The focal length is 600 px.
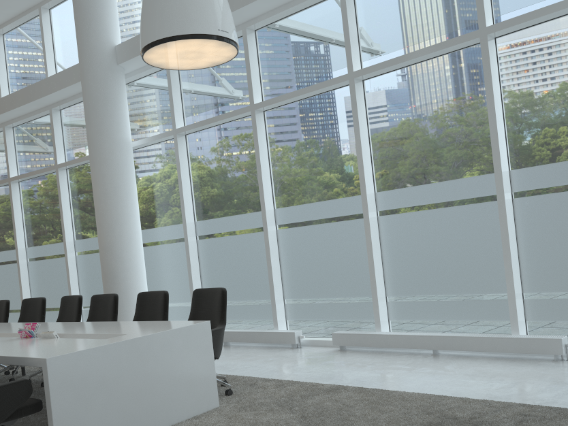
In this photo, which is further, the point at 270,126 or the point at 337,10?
the point at 270,126

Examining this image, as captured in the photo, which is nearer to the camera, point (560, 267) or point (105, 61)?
point (560, 267)

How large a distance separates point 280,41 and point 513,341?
4.68m

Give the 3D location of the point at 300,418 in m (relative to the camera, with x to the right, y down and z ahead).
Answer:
(0.12, 1.52, 4.38)

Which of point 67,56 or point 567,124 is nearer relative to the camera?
point 567,124

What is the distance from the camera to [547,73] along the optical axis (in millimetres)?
5754

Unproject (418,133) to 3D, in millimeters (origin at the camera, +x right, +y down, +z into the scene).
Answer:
(1473, -866, 6680)

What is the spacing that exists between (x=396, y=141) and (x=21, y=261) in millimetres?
8325

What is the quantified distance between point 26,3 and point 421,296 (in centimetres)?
892

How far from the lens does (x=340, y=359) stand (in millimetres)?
6494

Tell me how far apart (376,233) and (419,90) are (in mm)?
1650

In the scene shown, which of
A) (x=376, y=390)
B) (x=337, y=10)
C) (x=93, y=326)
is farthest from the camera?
(x=337, y=10)

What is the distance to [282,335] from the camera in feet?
24.9

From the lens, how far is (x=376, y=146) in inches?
277

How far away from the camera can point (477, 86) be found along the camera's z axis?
20.4 feet

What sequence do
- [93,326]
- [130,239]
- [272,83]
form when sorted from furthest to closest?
[130,239] > [272,83] > [93,326]

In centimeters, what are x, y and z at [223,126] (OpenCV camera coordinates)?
(-86, -123, 867)

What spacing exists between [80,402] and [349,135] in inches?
178

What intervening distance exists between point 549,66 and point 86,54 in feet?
21.3

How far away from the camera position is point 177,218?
9.35m

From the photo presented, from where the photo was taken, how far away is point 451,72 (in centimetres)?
641

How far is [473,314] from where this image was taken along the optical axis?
20.7ft

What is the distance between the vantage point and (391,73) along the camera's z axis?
688 centimetres
